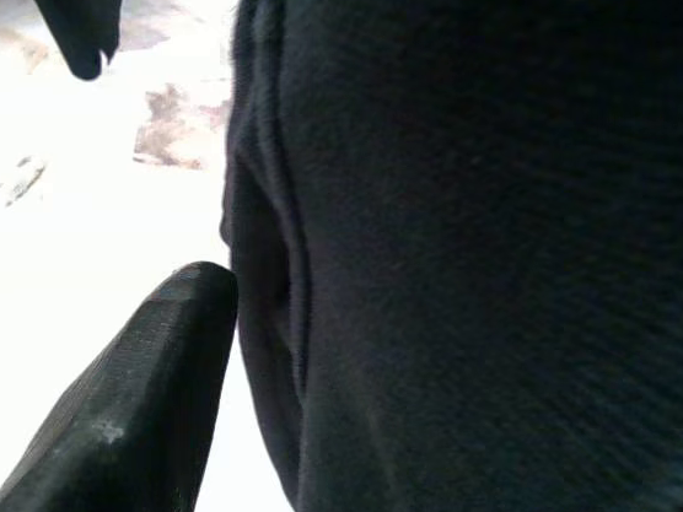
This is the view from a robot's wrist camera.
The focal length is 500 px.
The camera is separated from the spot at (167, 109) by 1056 millimeters.
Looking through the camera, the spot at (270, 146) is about 68 millimeters away.
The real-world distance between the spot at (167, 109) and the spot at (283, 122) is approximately 1098 millimeters.
